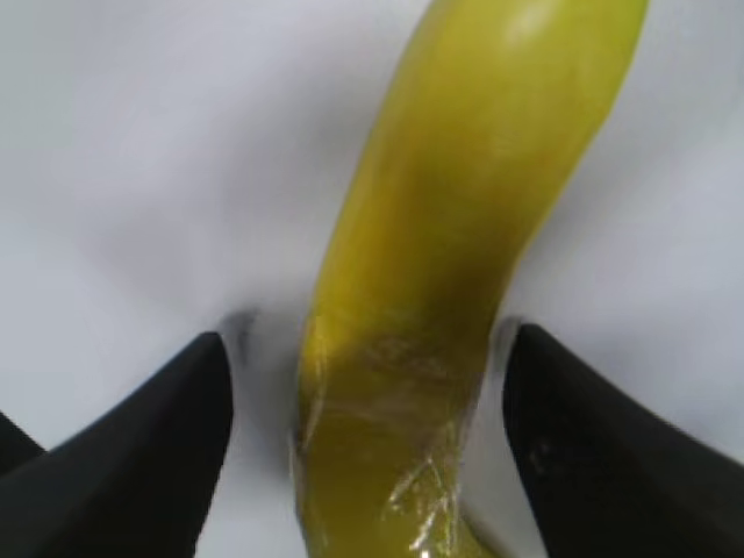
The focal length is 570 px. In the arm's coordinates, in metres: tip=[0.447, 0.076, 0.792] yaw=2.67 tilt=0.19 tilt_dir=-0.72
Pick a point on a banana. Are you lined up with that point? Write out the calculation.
Banana: pixel (465, 279)
Going straight down, the gripper lands at: (370, 372)
Error right in the image ≈ 0.019 m
Error up in the image ≈ 0.021 m
Image right, in the arm's axes = (cos(yaw), sin(yaw)) = (cos(2.67), sin(2.67)) = (-0.891, 0.454)
Image up, in the arm's axes = (-sin(yaw), cos(yaw)) = (-0.454, -0.891)
Move = error right × image right + error up × image up = 0.019 × (-0.891, 0.454) + 0.021 × (-0.454, -0.891) = (-0.026, -0.010) m
New position = tip + move = (0.447, 0.076) + (-0.026, -0.010) = (0.421, 0.066) m
Length of the move = √((-0.026)² + (-0.010)²) = 0.028 m
Lined up (within 0.02 m)? 0.028 ≥ 0.02, so no
